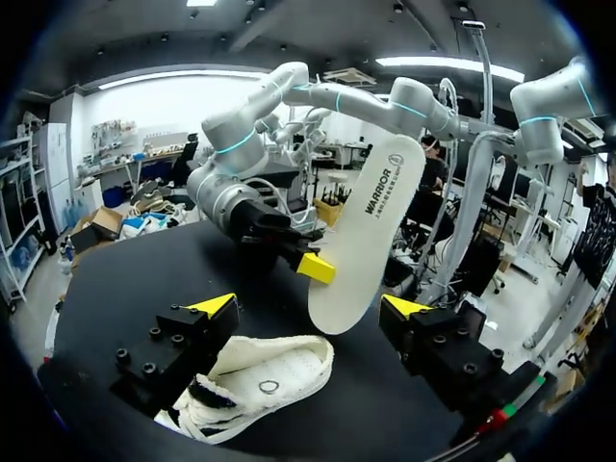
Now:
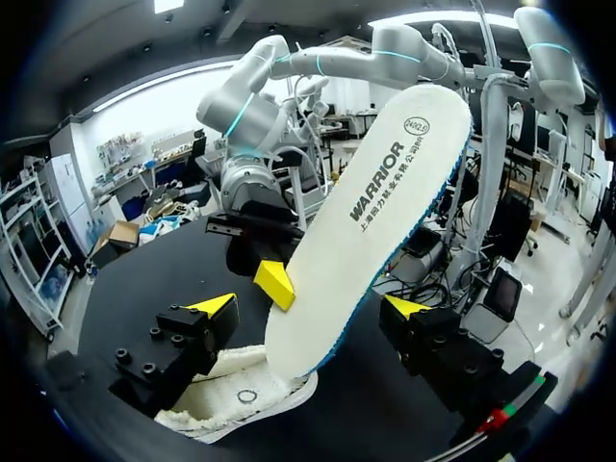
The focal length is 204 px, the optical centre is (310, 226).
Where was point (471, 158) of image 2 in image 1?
[450, 201]
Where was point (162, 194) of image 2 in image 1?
[153, 190]
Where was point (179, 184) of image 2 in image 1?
[171, 183]
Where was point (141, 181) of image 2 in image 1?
[127, 172]
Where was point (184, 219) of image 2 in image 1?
[172, 220]
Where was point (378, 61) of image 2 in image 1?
[393, 111]
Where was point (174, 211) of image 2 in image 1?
[163, 209]
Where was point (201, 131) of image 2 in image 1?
[195, 135]
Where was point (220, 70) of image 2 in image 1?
[226, 78]
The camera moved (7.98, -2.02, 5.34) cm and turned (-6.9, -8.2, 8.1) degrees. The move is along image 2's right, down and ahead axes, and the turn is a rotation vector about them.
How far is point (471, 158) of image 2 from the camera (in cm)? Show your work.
Match in image 1: (450, 201)
Lens distortion: too large to triangulate
Depth ≈ 92.8 cm
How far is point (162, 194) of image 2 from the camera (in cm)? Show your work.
Match in image 1: (153, 190)
Lens distortion: too large to triangulate
Depth ≈ 103.8 cm
